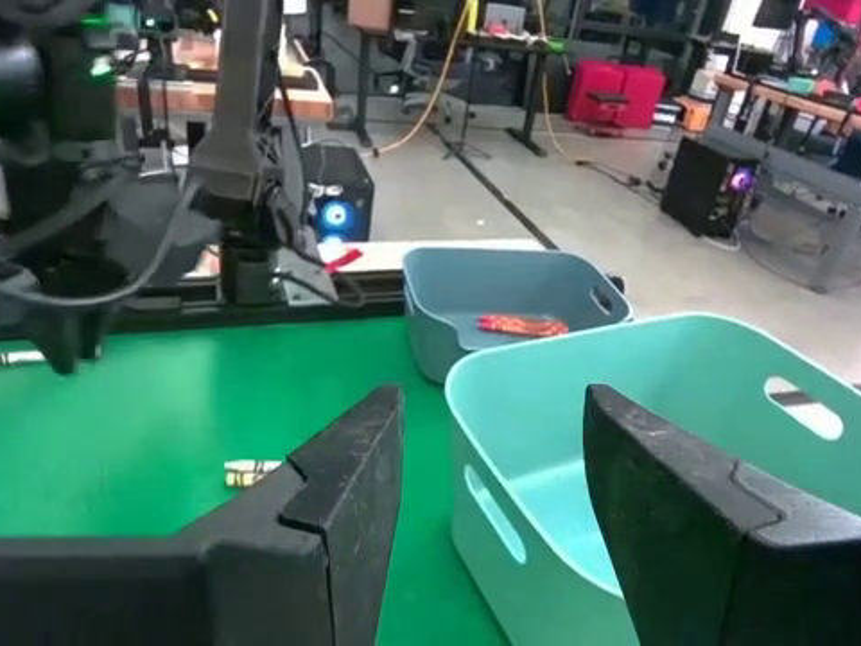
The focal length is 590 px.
jaw tip to the teal bin at column 705, row 390 distance: 41.9 cm
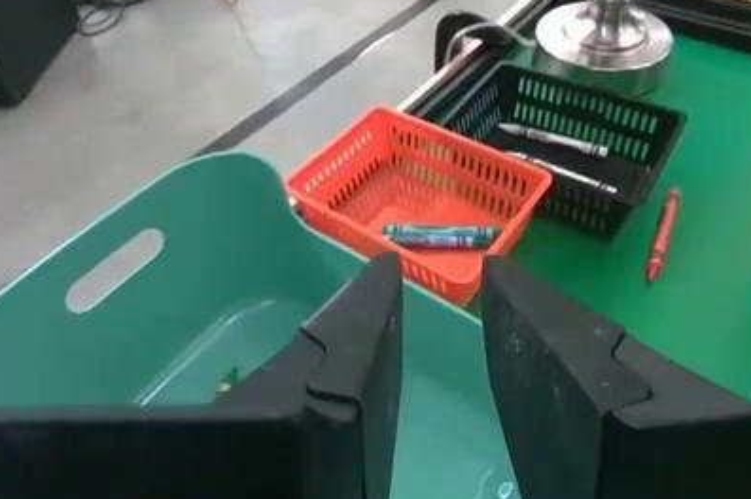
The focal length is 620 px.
jaw tip to the red crayon at column 661, row 229 distance: 37.5 cm
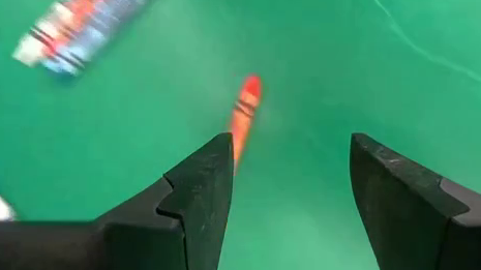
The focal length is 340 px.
jaw tip to the orange crayon at column 243, row 113 distance: 7.9 cm
